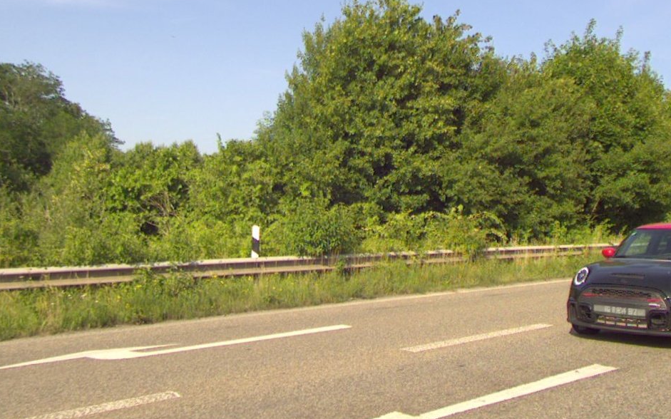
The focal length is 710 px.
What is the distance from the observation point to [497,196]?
841 inches

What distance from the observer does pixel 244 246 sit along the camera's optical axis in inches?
525

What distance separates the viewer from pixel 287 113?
21.8 metres

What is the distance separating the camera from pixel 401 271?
47.2 feet

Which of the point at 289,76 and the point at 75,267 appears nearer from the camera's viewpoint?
the point at 75,267

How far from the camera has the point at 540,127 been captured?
2129 centimetres

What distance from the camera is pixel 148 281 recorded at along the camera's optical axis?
411 inches

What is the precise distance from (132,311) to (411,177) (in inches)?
467

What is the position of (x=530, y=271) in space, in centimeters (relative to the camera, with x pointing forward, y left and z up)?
(1718, -460, -142)

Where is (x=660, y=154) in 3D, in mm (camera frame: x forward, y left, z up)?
(25063, -11060, 1793)

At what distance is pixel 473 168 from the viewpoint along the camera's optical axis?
771 inches

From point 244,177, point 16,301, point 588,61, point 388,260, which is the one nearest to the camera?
point 16,301

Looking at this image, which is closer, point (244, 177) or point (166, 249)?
point (166, 249)

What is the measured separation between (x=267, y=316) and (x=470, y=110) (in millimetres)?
13495

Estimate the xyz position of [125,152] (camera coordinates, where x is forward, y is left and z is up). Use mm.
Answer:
(65040, 19695, 5174)

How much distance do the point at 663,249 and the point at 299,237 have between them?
6.00 meters

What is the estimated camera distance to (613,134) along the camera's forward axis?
2636cm

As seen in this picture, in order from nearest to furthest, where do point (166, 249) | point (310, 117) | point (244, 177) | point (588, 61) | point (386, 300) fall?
point (166, 249), point (386, 300), point (244, 177), point (310, 117), point (588, 61)

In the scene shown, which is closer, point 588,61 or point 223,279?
point 223,279

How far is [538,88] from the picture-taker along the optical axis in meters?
22.8

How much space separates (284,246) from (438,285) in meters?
3.35

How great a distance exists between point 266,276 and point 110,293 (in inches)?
112

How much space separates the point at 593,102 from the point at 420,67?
8.10m
